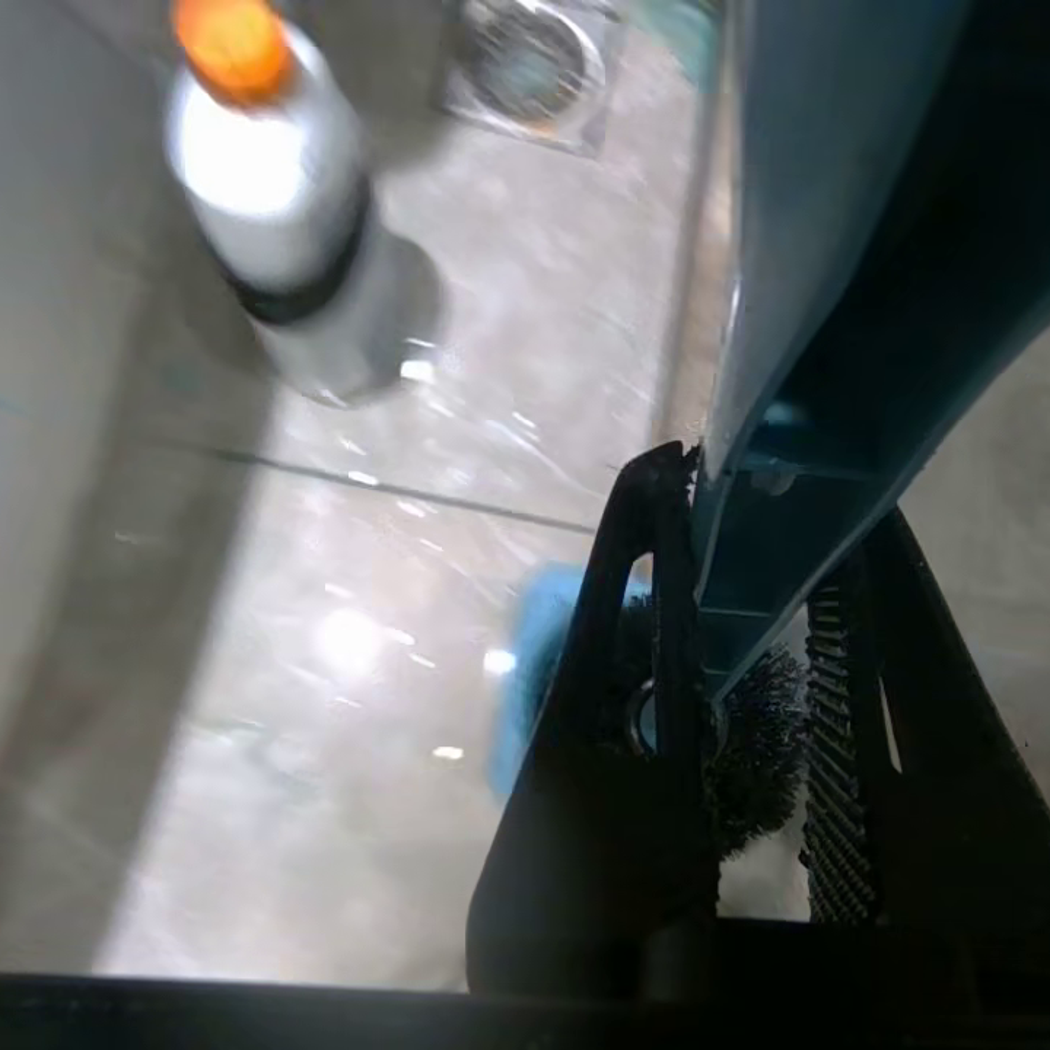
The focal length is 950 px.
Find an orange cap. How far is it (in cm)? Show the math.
Position in the image: (220, 60)
Opposite edges: (185, 52), (289, 52)
Size in the image = 289 - 185 = 104 px
Physical size ~ 3.0 cm
Distance = focal length * physical size / size in the image = 950 * 3.0 / 104 = 27.4 cm
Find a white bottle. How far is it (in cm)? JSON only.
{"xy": [266, 158], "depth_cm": 31.8}
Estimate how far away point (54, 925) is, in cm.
48.3
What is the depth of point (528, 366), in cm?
56.7
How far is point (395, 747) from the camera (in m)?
0.524
